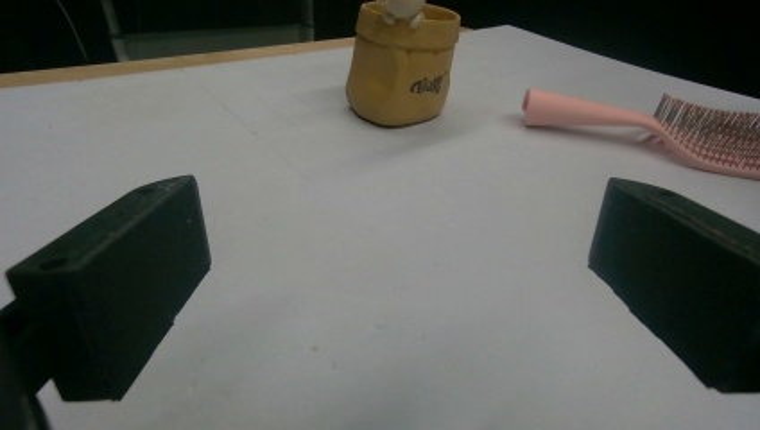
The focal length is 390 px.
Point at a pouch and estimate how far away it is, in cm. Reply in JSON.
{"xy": [400, 76], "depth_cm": 27.9}
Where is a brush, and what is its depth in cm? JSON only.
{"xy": [646, 122], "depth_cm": 30.4}
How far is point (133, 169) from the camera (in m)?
0.228
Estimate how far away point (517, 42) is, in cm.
57.7
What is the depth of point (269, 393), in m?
0.133
